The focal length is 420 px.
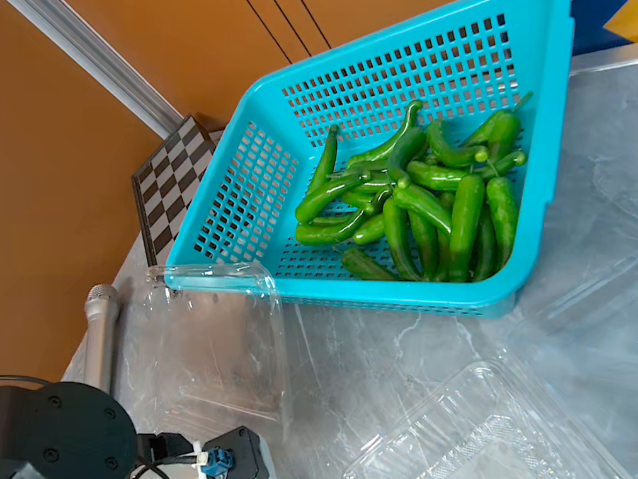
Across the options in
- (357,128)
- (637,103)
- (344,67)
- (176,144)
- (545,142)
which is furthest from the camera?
(176,144)

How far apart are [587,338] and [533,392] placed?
0.051 m

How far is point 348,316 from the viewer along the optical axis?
0.409 metres

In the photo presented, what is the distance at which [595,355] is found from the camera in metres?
0.273

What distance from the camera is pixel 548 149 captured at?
25.2 cm

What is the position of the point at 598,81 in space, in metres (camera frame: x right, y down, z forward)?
(0.249, -0.129, 0.382)

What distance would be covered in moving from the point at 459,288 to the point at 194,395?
1.168 feet

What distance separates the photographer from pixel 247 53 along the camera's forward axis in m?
0.635

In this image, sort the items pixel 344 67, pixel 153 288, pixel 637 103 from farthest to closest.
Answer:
pixel 153 288
pixel 344 67
pixel 637 103

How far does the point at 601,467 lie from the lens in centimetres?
24.0

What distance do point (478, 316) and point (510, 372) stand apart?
0.156ft

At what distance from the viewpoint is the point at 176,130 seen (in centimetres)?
79.6

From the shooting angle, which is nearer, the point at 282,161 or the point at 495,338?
the point at 495,338

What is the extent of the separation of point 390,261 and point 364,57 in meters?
0.193

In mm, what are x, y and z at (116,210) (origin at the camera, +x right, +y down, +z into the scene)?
(-360, -44, 777)

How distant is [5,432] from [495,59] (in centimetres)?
42.4

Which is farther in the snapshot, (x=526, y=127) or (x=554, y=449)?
(x=526, y=127)

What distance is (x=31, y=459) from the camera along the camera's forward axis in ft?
0.581

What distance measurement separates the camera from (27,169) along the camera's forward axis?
26.95 inches

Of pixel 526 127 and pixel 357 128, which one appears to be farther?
pixel 357 128

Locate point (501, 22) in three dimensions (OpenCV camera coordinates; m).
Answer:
(0.153, -0.168, 0.368)

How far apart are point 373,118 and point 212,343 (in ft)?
1.011

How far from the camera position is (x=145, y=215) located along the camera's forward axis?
69.6 centimetres
